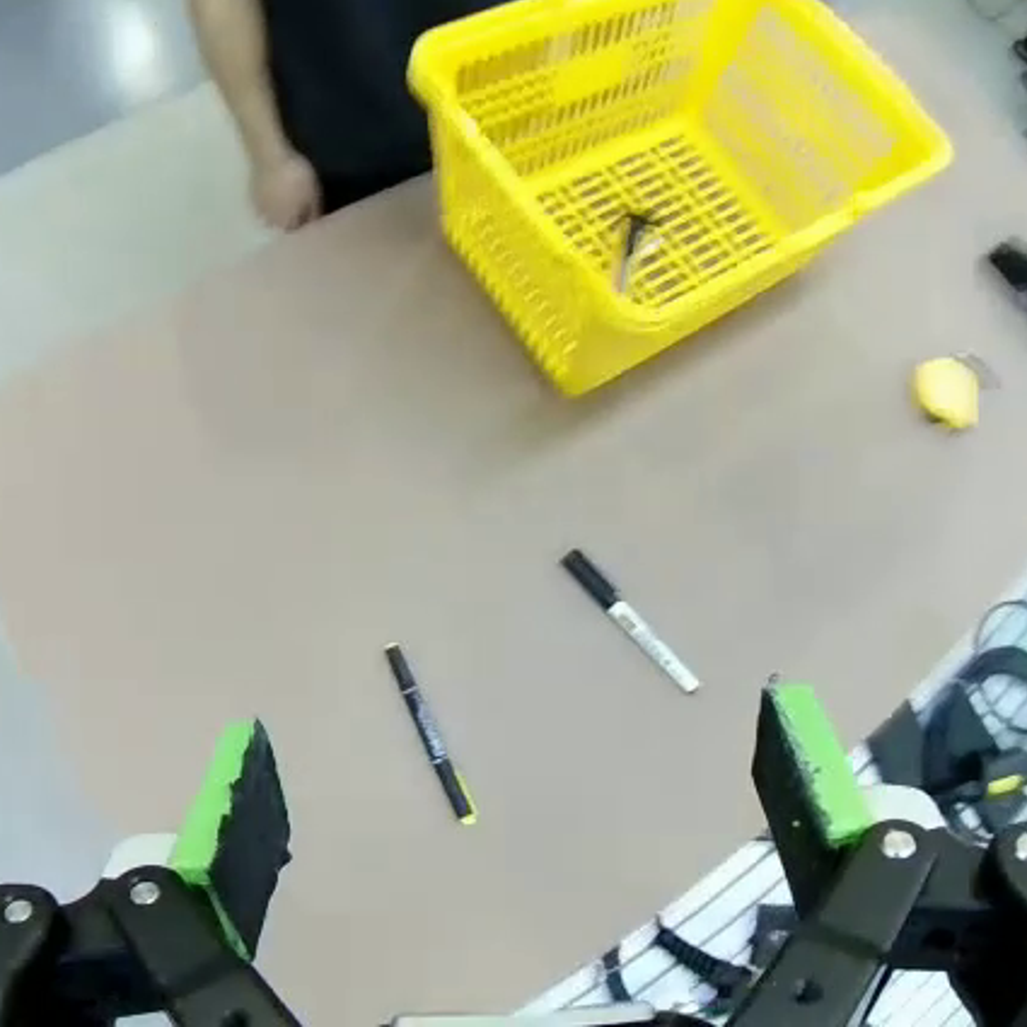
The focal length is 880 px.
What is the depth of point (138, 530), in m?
0.599
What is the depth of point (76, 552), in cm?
58.7
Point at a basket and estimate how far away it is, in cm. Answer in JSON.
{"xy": [694, 102], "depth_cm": 76.2}
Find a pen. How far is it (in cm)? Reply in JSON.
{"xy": [576, 561], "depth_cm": 62.5}
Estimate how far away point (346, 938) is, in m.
0.516
